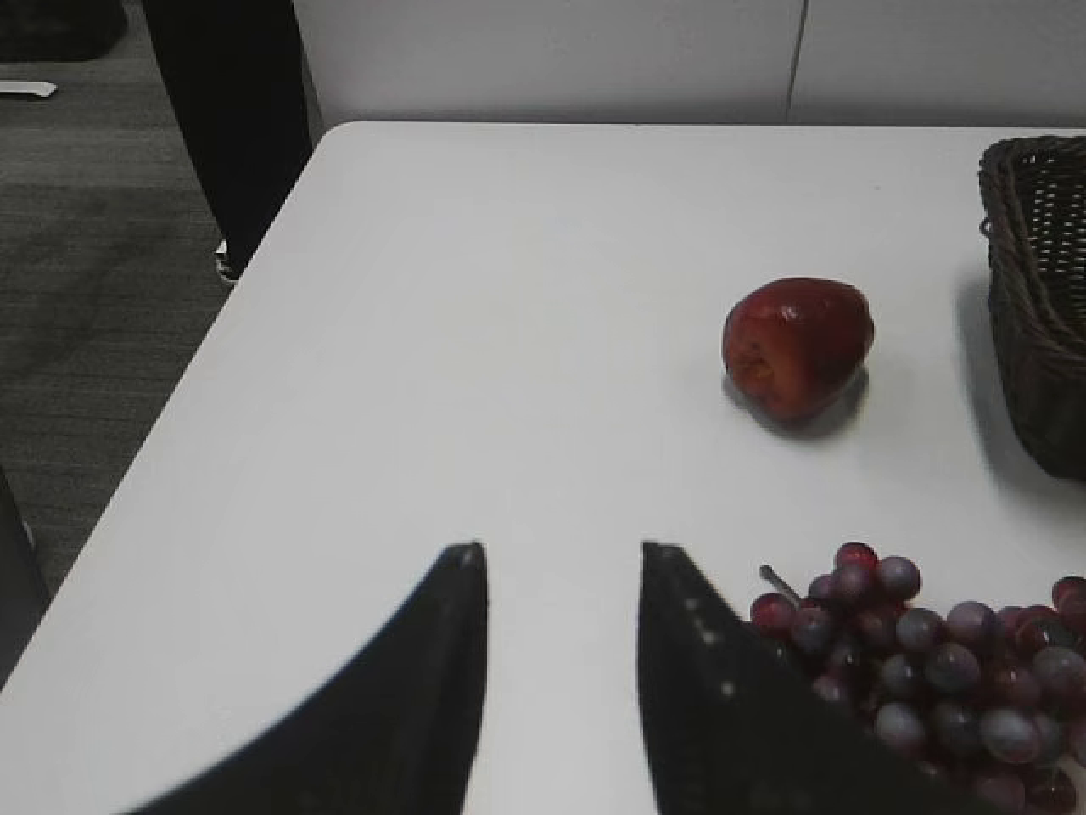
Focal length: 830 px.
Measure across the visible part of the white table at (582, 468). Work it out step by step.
Real size ≈ 46.4 cm
Edges: (129, 468), (1037, 468)
Size in the image = 1037 - 129 = 908 px
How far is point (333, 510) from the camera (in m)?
0.423
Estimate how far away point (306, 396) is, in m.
0.477
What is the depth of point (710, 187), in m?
0.585
